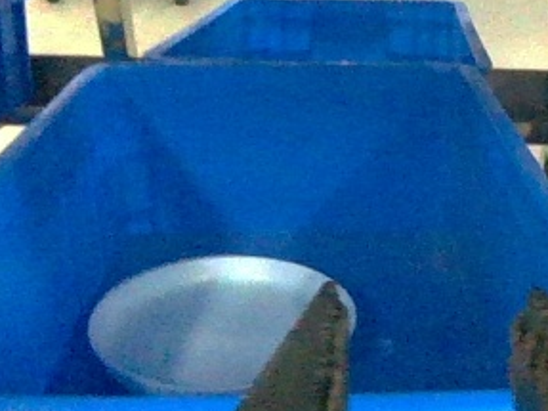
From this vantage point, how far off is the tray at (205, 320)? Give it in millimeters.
607 mm
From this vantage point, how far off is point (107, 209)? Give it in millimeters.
661 mm
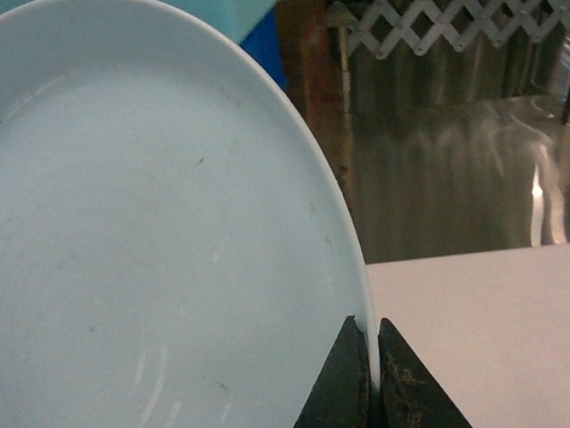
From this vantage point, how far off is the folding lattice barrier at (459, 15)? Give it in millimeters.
1066 mm
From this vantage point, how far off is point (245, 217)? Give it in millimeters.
120 mm
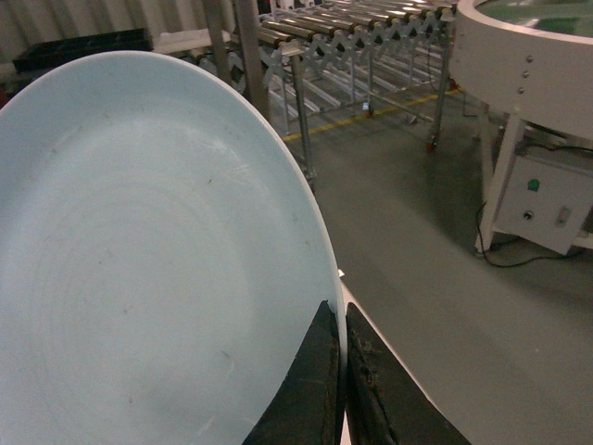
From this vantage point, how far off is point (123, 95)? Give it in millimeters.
131 mm
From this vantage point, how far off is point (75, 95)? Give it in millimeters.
135 mm
